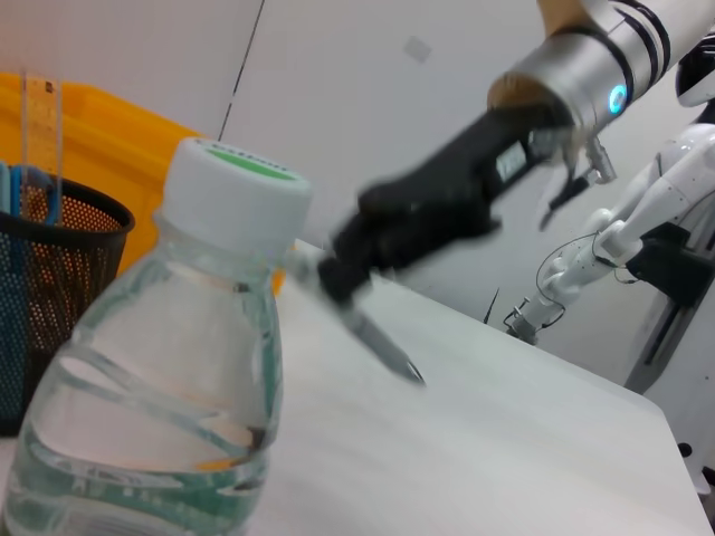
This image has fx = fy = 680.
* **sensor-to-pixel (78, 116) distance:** 543 millimetres.
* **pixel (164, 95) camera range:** 706 millimetres.
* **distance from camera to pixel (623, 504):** 482 millimetres.
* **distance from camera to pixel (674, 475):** 567 millimetres.
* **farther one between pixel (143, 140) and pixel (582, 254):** Pixel (582, 254).
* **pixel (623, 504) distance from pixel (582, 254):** 1350 millimetres.
